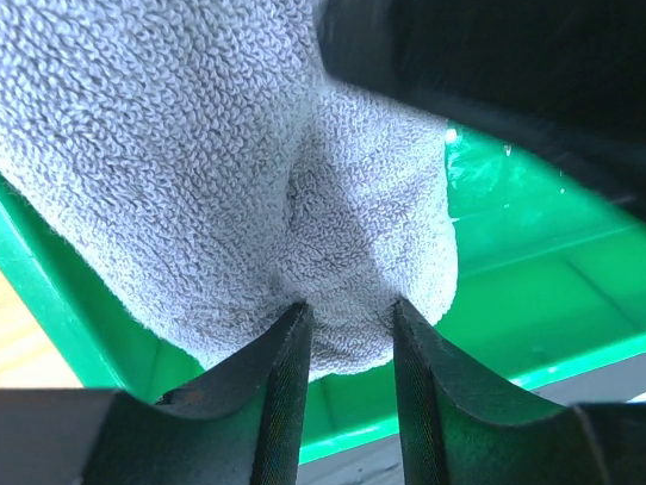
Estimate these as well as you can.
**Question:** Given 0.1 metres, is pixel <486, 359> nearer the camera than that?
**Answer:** No.

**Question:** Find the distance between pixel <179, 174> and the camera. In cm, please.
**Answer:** 9.6

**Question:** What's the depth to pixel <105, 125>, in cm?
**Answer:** 8.8

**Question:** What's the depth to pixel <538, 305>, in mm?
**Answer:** 192

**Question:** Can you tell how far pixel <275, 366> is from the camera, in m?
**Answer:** 0.091

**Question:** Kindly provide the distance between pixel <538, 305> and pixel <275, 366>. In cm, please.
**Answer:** 14.3

